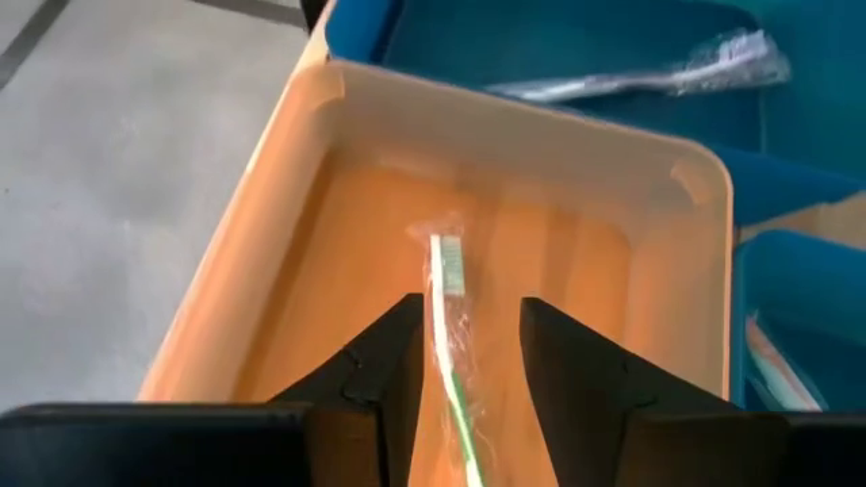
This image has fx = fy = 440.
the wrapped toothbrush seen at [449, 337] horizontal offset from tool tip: Left by 0.4 cm
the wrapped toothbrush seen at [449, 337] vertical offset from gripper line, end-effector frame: Down by 5.1 cm
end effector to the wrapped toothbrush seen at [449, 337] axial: 7.7 cm
